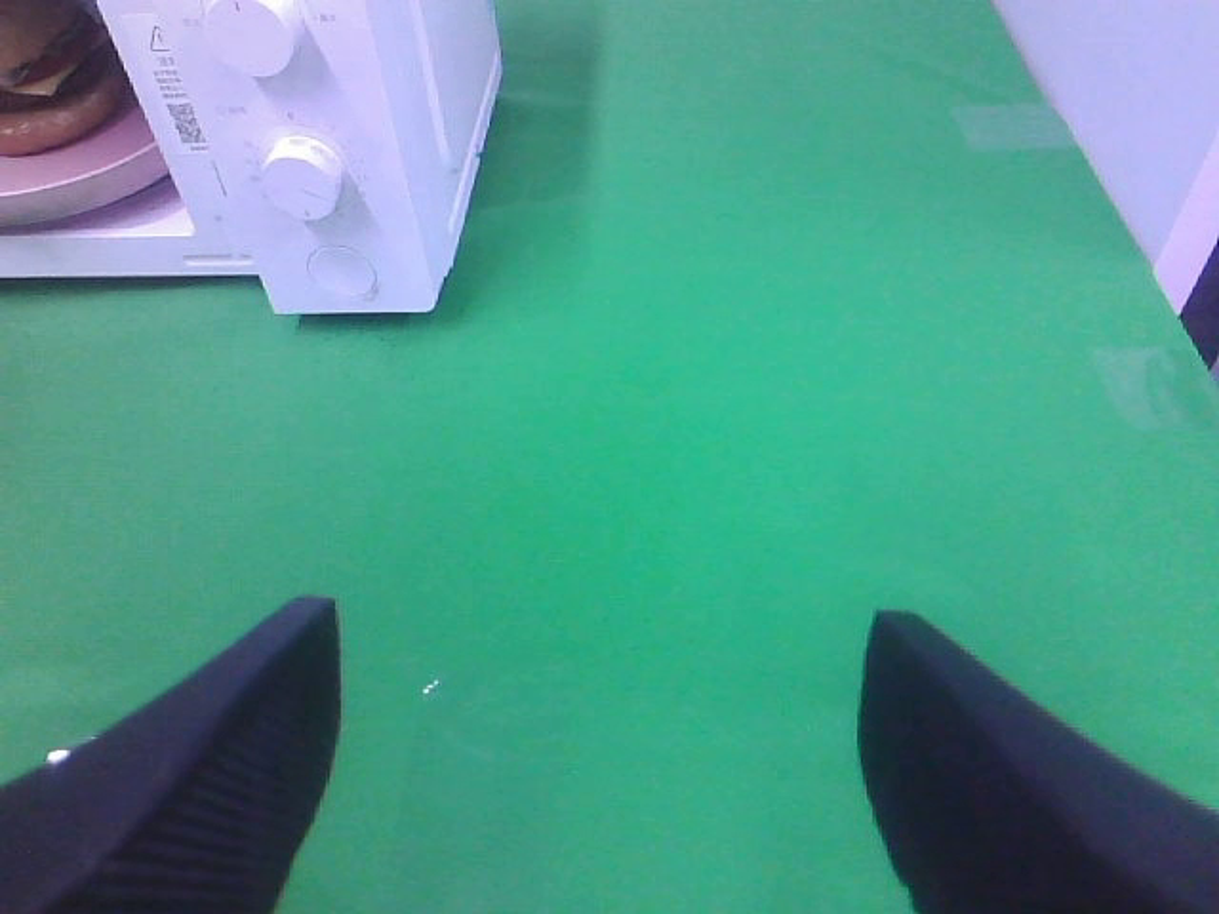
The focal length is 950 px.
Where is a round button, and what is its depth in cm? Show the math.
Location: (252, 37)
Endpoints: (206, 39), (299, 39)
Size in the image = 299 - 206 = 93 px
True size ≈ 3.9 cm
Depth = focal length * true size / size in the image = 950 * 3.9 / 93 = 39.8 cm
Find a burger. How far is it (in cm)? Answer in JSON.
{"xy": [61, 71], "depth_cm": 52.0}
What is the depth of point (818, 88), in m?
0.703
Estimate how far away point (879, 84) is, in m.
0.699
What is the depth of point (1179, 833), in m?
0.074
